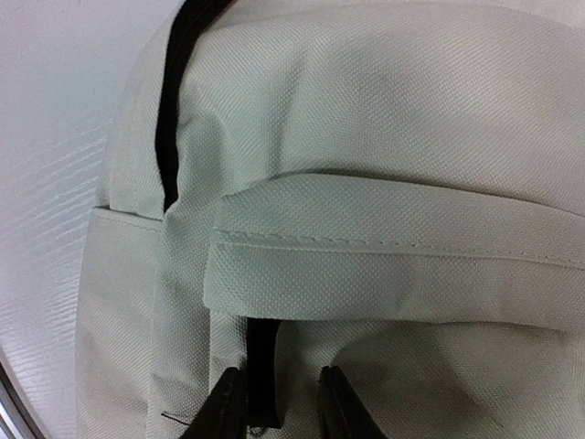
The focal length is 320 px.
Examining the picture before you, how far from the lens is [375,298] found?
0.079 m

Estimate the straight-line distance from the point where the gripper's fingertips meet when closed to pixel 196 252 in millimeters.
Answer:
51

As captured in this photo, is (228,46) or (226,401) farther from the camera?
(228,46)

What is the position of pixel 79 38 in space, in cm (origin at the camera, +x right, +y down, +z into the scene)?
(-11.8, -10.3, 13.2)

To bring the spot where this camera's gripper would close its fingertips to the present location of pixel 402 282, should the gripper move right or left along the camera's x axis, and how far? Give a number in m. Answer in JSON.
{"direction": "right", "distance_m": 0.029}

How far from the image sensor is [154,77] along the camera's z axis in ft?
0.301

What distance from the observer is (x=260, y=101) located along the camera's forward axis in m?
0.092

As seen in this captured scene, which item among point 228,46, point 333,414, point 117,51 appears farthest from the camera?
point 117,51

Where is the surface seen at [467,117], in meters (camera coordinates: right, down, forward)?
(0.054, -0.031, 0.080)

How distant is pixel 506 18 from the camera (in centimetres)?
8.0

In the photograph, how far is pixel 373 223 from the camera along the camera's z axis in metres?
0.080

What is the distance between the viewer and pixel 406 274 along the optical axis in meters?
0.079

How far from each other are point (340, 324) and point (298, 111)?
0.207 ft

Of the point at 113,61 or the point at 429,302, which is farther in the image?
the point at 113,61

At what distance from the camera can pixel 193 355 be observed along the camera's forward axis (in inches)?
3.76

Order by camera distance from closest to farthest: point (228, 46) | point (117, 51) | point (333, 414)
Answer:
point (333, 414) → point (228, 46) → point (117, 51)

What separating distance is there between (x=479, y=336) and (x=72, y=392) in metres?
0.207

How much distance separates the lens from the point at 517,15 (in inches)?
3.17

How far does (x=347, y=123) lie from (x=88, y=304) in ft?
0.407

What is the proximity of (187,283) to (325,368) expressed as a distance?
51 mm

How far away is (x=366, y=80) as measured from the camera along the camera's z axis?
3.28 inches

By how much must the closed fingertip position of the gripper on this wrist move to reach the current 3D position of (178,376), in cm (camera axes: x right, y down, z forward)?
(-3.9, 0.3, 0.2)

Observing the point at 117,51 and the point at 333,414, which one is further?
the point at 117,51

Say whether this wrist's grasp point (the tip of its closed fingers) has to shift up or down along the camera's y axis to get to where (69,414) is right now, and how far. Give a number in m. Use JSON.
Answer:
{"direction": "down", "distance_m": 0.071}

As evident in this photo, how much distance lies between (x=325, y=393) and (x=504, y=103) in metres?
0.102

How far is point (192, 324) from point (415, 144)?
0.089 m

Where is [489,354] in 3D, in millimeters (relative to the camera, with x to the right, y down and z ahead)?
(63, 41, 77)
